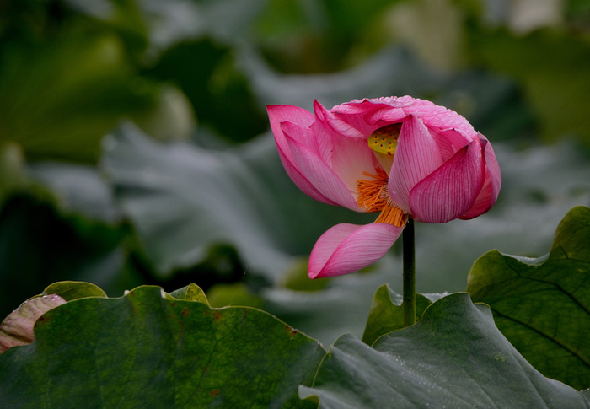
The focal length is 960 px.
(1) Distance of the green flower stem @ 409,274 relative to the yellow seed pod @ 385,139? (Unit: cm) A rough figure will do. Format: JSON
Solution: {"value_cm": 10}
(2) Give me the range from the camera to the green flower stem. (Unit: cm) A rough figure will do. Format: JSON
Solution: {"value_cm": 72}
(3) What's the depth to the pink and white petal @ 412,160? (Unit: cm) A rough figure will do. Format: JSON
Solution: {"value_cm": 70}
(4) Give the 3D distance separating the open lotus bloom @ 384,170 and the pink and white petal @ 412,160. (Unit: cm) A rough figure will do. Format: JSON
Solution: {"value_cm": 7}
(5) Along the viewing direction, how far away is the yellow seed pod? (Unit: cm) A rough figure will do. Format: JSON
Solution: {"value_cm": 73}
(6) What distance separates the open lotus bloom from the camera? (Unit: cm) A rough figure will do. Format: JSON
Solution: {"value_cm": 76}
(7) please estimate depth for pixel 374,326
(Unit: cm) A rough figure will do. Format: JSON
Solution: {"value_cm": 84}
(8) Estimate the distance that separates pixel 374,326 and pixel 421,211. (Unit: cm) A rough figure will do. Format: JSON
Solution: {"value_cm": 17}
